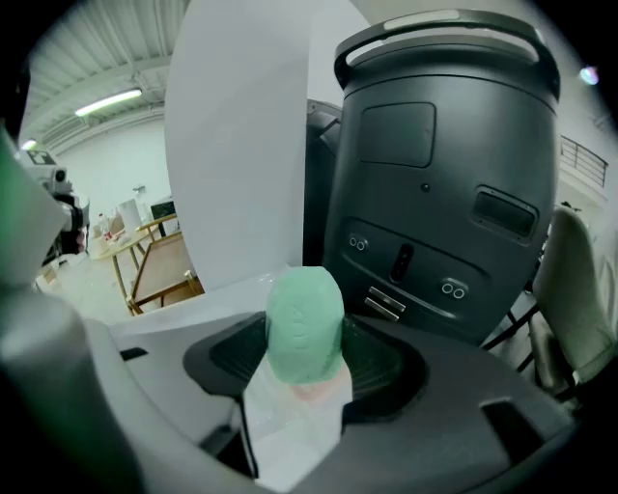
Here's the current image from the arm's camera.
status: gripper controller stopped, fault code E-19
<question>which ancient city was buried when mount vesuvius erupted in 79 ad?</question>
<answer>pompeii</answer>
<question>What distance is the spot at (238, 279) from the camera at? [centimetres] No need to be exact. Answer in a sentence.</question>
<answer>I'd estimate 29 centimeters.</answer>
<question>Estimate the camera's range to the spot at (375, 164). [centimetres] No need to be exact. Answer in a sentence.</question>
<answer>It's about 27 centimeters away.</answer>
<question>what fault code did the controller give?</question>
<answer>E-19</answer>
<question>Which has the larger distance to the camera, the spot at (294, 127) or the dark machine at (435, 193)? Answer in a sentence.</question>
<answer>The farther one is the spot at (294, 127).</answer>
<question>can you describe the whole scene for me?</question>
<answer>a gripper is in the foreground with a pale green rounded object between its dark jaws. behind it there's a big dark machine-like unit with a handle-like rim and a tall white panel. the room around it is bright, with chairs on both sides and a strip light on the ceiling.</answer>
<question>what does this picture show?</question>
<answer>a wide-angle view from a gripper, with a pale green object at its jaws and a large dark unit behind it in a bright white room.</answer>
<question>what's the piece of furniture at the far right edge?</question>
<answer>a chair</answer>
